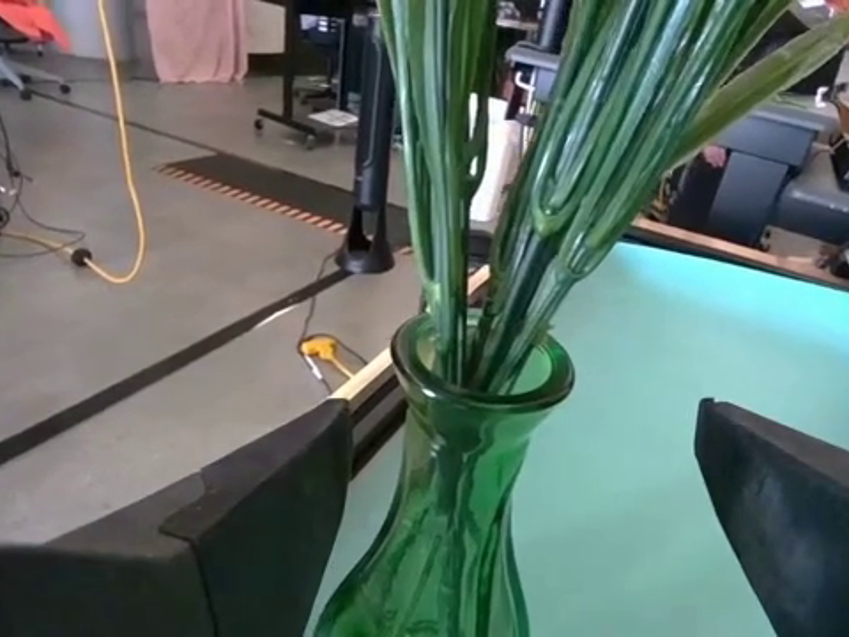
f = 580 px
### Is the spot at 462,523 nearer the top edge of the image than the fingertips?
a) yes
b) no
b

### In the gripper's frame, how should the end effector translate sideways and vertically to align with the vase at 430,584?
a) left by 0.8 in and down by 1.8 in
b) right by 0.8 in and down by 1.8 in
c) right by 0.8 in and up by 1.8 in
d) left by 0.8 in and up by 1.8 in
a

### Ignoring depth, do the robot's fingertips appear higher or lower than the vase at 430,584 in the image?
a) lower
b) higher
b

